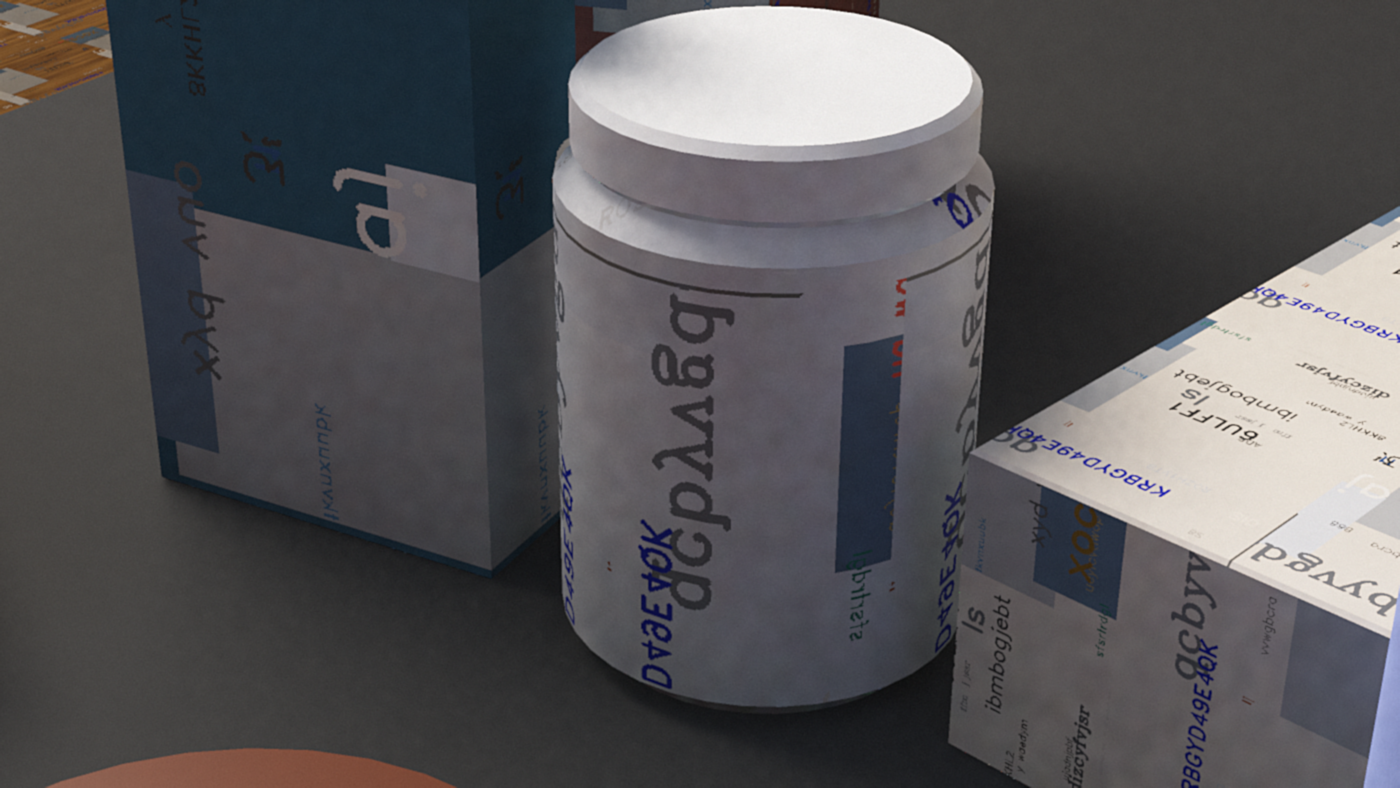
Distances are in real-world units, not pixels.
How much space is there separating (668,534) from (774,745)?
0.05m

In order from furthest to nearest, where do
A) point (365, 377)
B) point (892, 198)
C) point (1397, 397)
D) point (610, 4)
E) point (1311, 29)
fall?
point (1311, 29) → point (610, 4) → point (365, 377) → point (1397, 397) → point (892, 198)

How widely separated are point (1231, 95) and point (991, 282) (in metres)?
0.16

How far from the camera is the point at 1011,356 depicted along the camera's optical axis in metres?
0.57

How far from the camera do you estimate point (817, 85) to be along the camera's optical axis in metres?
0.41

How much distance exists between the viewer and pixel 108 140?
69.0cm

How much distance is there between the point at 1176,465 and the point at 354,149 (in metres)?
0.17

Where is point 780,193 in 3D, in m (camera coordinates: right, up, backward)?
(0.013, 0.033, -0.389)

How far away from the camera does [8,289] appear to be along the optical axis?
1.972 feet

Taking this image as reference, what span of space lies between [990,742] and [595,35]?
19.5 centimetres

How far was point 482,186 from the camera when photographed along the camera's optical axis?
442 mm

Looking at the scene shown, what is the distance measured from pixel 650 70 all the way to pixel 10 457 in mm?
196

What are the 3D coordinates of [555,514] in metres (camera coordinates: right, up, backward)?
(-0.031, -0.026, -0.500)

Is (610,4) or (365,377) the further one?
(610,4)

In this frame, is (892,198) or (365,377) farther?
(365,377)

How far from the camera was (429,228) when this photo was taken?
0.45 metres

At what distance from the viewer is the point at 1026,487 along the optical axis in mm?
397

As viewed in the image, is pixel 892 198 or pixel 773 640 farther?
pixel 773 640

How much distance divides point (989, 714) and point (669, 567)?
0.06m

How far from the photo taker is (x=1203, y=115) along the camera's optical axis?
28.13 inches

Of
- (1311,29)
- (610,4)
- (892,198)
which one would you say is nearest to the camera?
(892,198)

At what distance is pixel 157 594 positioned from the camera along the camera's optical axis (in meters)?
0.48

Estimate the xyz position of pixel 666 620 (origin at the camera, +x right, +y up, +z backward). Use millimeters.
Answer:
(-6, -42, -431)
